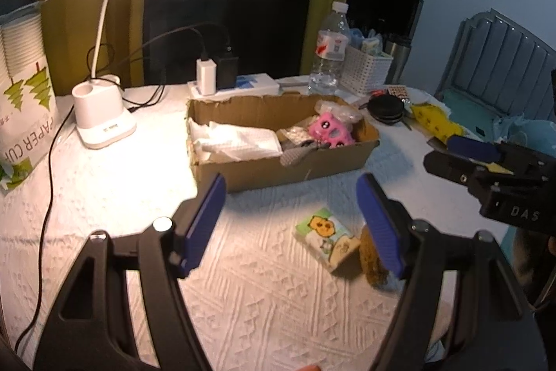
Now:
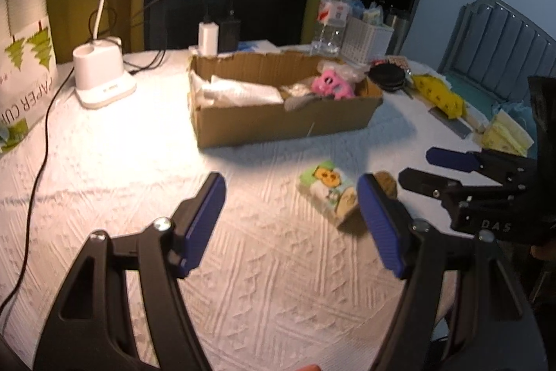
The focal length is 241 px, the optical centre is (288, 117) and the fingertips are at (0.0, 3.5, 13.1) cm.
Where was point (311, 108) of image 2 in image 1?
[307, 159]
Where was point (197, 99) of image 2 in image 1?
[195, 149]
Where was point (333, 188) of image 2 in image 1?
[327, 238]
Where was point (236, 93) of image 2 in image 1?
[233, 145]
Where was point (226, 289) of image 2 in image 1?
[227, 329]
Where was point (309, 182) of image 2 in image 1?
[304, 232]
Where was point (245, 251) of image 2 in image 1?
[244, 296]
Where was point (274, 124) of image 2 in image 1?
[271, 174]
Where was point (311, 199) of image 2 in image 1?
[307, 247]
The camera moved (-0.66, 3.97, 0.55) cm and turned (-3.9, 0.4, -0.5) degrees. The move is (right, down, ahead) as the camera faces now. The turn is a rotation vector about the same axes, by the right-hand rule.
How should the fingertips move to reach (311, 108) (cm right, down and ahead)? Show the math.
Match in image 1: (307, 159)
Lens distortion: small
Without the rotation = (307, 159) rotated by (3.9, -0.4, 0.5) degrees = (305, 142)
Parallax in y = 142 - 108 = 34 px
Pixels from centre = 142 - 117 = 25 px
Depth = (focal length · move down - pixels from centre · move ahead) / parallax = (241 · 3.97 - 25 · 0.55) / 34 = (956.77 - 13.75) / 34 = 943.02 / 34 = 27.7 cm
Right of the camera = (x - centre x) · depth / focal length = (311 - 288) · 27.7 / 241 = 2.6 cm
Down from the camera = (y - centre y) · depth / focal length = (108 - 117) · 27.7 / 241 = -1.0 cm
From the fingertips = (right, down, depth) - fingertips = (2.6, -1.0, 27.7) - (0.0, 3.5, 13.1) = (2.6, -4.5, 14.6) cm
Between the fingers? no
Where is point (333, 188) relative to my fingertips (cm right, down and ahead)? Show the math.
Match in image 1: (327, 238)
Lens distortion: too large to triangulate
Estimated depth ≈ 22.7 cm
Right of the camera ≈ 4.5 cm
Down from the camera ≈ 7.0 cm
From the fingertips = (right, down, depth) - fingertips = (4.5, 7.0, 22.7) - (0.0, 3.5, 13.1) = (4.5, 3.5, 9.6) cm
Between the fingers? no
